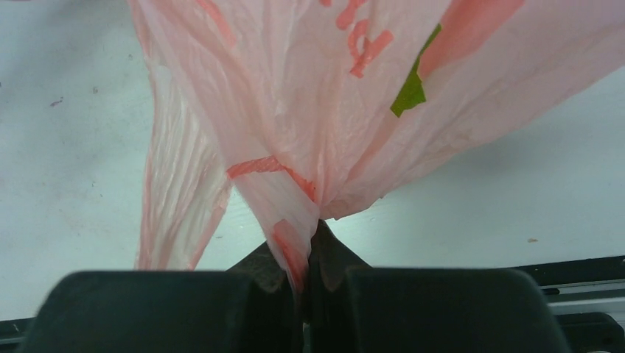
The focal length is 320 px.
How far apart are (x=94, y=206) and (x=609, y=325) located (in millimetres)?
397

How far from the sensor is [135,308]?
1.19 inches

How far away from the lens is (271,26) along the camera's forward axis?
16.4 centimetres

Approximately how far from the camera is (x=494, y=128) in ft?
0.627

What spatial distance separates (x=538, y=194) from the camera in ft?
0.657

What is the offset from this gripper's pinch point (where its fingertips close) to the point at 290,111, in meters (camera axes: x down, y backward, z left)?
(-0.049, -0.001, 0.006)

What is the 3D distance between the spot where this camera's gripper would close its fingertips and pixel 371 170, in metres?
0.039

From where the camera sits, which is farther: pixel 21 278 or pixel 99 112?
pixel 21 278

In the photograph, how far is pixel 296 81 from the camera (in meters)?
0.155

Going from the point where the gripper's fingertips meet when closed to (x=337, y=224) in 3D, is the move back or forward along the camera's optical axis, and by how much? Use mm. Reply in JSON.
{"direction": "forward", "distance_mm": 86}

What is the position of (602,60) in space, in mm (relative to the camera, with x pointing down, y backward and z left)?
(-63, -172, -159)

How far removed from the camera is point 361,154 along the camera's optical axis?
150mm

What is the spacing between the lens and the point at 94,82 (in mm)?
245

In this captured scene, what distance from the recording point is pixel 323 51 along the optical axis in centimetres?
16.0

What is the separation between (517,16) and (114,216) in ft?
1.067

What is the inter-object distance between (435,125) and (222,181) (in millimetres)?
154

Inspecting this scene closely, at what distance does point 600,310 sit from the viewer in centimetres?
20.9

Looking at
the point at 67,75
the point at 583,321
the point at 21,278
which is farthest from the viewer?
the point at 21,278

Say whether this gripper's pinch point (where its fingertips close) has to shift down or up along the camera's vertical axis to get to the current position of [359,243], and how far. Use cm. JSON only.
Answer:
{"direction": "down", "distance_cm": 3.2}

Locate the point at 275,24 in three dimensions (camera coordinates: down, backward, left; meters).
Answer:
(-0.078, -0.164, 0.018)

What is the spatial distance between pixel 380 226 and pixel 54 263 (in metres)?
0.317

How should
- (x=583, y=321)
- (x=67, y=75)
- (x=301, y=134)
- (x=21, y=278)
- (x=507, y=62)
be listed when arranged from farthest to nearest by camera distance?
(x=21, y=278) > (x=67, y=75) > (x=583, y=321) > (x=507, y=62) > (x=301, y=134)

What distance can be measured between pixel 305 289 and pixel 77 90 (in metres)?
0.262

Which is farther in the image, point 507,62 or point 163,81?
point 163,81

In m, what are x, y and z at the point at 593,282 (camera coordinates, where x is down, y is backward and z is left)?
(0.070, -0.208, -0.187)

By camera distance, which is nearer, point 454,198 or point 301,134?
point 301,134

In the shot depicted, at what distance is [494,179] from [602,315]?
0.379 ft
